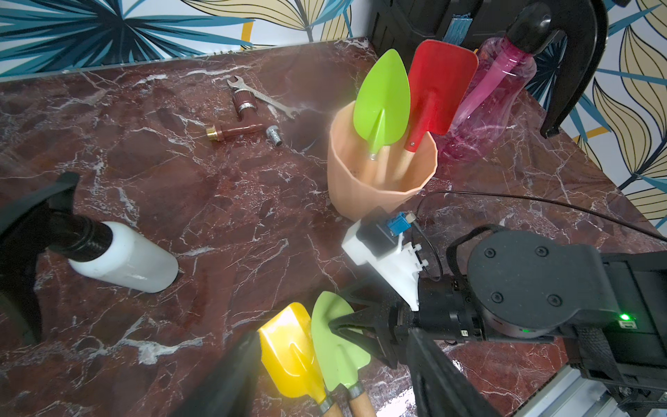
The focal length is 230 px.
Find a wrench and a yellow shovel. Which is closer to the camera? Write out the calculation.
Wrench: at (260, 96), depth: about 43.8 cm
Yellow shovel: at (288, 351), depth: about 26.5 cm
Depths: 26.5 < 43.8
Closer to the camera: yellow shovel
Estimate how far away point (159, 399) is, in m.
0.250
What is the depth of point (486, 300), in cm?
15.0
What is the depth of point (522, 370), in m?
0.325
